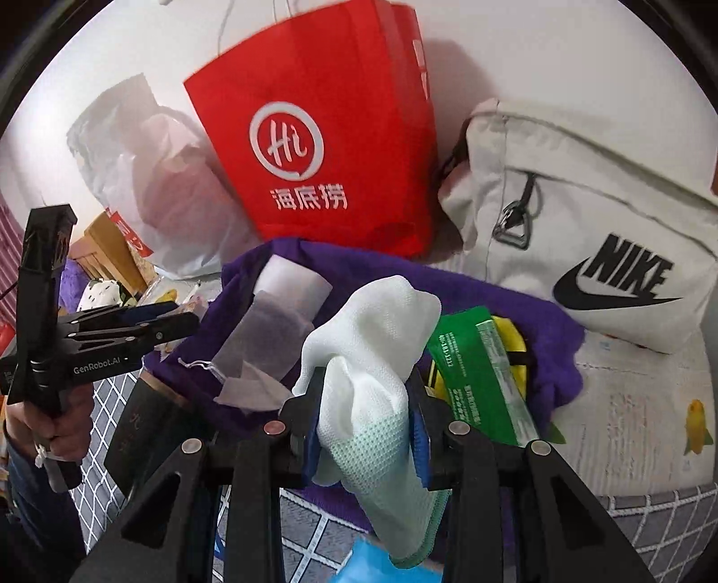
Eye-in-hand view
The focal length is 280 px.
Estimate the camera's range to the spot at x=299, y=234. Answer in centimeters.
31.7 centimeters
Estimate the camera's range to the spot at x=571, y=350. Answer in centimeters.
17.2 centimeters
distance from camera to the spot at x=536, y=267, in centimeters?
19.1 centimeters
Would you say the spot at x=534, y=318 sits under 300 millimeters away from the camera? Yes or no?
yes
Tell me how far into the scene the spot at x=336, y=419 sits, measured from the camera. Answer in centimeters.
8.8 centimeters
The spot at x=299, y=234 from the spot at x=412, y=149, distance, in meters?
0.171 meters
